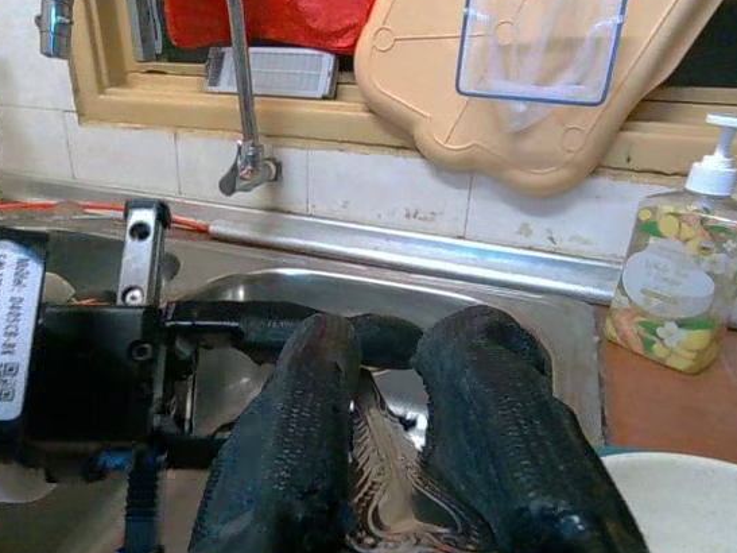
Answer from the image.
Can you tell if the silver handle at (402,502) is more than 200 mm away from the camera?
[A] Yes
[B] No

[B] No

Can you tell how far the spot at pixel (196,227) is from the camera?
[A] 643 mm
[B] 362 mm
[C] 204 mm

[A] 643 mm

Calculate the distance from the silver handle at (402,502) to the spot at pixel (497,107).
[A] 1601 mm
[B] 871 mm
[C] 473 mm
[D] 2945 mm

[C] 473 mm

